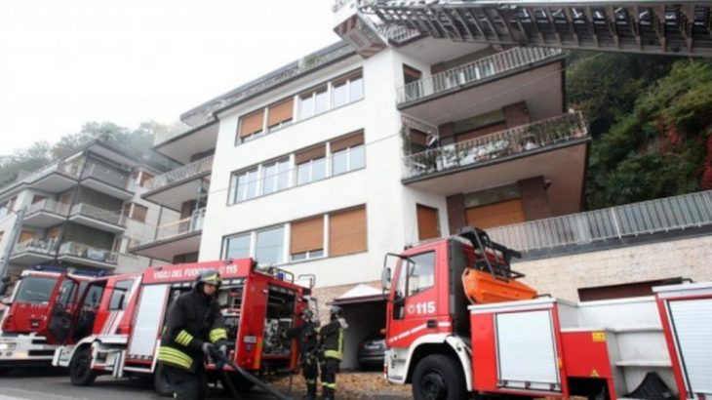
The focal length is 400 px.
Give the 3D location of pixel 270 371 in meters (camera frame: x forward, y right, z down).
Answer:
(7.75, -1.67, 3.34)

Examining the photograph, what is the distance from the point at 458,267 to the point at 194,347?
12.2 ft

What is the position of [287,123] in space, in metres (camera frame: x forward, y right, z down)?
(18.39, -3.19, -3.55)

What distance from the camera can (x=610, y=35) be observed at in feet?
20.6

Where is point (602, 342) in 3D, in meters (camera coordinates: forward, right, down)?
(4.02, 2.50, 1.45)

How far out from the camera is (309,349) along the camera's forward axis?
24.5ft

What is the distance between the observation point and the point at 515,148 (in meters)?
12.8

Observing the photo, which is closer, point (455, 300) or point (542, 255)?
point (455, 300)

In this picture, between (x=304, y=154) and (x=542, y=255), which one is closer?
(x=542, y=255)

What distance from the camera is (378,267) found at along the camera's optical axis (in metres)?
13.2

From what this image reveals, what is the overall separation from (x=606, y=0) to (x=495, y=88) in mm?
8437

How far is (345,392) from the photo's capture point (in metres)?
8.52

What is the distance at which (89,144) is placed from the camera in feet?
98.6

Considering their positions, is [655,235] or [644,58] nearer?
[655,235]

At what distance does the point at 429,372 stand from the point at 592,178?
18316mm

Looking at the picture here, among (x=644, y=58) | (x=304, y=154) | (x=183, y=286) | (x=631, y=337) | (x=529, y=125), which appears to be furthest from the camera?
(x=644, y=58)

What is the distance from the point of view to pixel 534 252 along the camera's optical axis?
10945 mm

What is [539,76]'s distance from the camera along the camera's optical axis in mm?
13258

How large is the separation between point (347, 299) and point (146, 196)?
15.8 metres

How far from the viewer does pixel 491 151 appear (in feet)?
42.9

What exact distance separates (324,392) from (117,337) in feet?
16.0

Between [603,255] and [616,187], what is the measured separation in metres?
9.03

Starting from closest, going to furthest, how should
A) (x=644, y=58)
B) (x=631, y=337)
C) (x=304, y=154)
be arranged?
(x=631, y=337), (x=304, y=154), (x=644, y=58)
